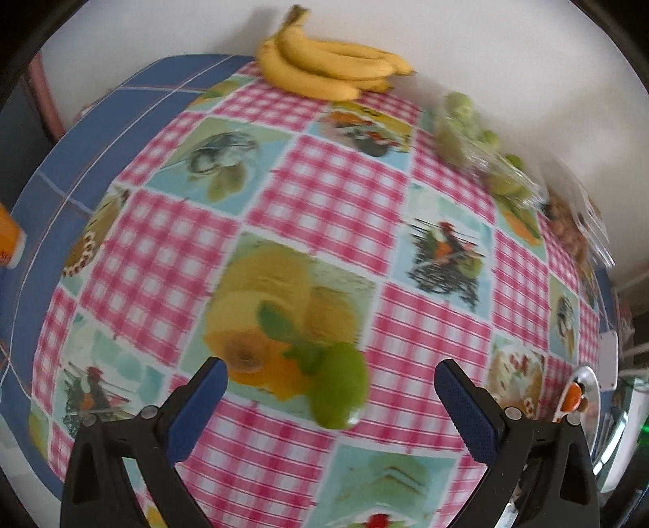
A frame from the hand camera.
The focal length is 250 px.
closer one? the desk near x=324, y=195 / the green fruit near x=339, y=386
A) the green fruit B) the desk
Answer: A)
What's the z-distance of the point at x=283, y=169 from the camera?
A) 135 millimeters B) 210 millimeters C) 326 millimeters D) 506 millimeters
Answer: B)
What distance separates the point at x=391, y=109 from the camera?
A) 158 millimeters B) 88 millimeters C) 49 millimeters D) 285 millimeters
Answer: D)
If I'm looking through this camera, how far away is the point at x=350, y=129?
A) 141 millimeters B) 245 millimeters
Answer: B)
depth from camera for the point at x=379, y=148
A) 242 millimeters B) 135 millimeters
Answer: A)
